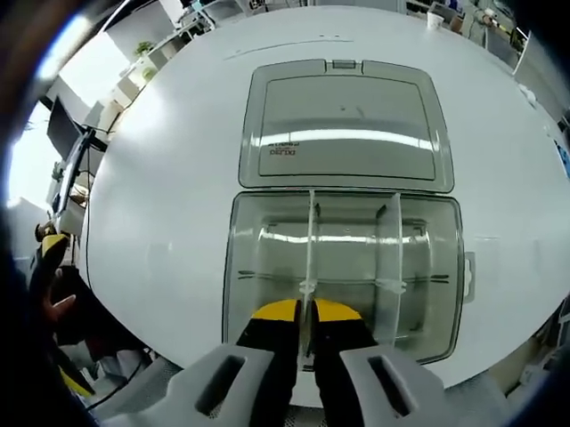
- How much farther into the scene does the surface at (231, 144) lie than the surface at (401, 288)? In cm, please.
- Estimated 11.3 cm.
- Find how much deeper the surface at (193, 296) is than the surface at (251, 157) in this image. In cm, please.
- About 2.3 cm.
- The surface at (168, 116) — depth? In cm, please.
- That's 26.1 cm.
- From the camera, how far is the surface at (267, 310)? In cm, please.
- Maybe 9.2 cm.
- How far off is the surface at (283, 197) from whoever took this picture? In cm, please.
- Maybe 12.2 cm.
